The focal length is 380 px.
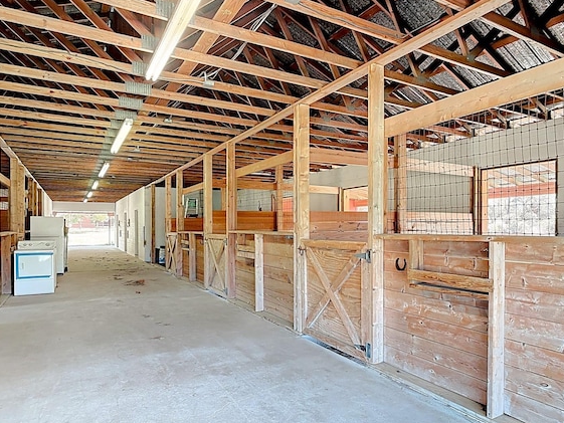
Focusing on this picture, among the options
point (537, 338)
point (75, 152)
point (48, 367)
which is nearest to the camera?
point (537, 338)

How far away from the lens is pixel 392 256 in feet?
10.8

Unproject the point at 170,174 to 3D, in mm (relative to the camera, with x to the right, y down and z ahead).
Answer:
(-3084, -1022, 10623)

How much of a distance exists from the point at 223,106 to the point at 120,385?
330 centimetres

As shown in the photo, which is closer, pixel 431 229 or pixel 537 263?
pixel 537 263

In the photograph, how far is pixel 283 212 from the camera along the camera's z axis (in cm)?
761

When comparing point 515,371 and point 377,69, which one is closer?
point 515,371

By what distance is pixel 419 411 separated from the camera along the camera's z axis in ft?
8.24

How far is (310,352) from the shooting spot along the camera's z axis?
146 inches

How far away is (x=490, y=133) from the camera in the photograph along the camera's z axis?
6.19 meters

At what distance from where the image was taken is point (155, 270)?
10.4 meters

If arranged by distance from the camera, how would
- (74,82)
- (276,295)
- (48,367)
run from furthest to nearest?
1. (276,295)
2. (74,82)
3. (48,367)

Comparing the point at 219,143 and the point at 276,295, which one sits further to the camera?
the point at 219,143

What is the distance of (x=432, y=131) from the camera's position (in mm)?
6424

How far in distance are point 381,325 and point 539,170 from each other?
14.2 feet

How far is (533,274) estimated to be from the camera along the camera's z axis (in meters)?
2.29

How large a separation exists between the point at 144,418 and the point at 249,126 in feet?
14.1

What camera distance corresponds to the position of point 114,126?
593 cm

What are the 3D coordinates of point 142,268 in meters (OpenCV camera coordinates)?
(-3.94, 1.62, 10.80)

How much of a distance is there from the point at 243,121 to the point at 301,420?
4.11 meters

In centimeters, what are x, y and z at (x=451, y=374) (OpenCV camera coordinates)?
(122, 117, 275)

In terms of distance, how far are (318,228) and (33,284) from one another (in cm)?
520

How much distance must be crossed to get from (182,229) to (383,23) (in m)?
6.87
